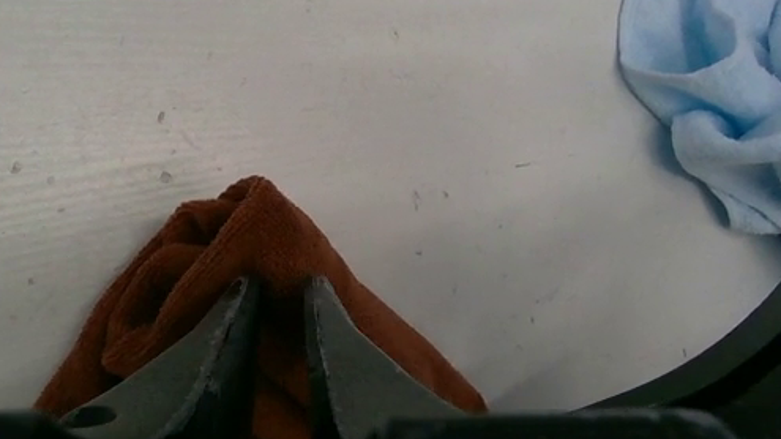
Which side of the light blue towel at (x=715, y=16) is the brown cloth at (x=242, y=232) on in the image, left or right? left
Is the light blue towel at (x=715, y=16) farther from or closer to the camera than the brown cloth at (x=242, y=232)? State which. farther
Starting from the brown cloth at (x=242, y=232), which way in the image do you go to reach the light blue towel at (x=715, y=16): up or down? up
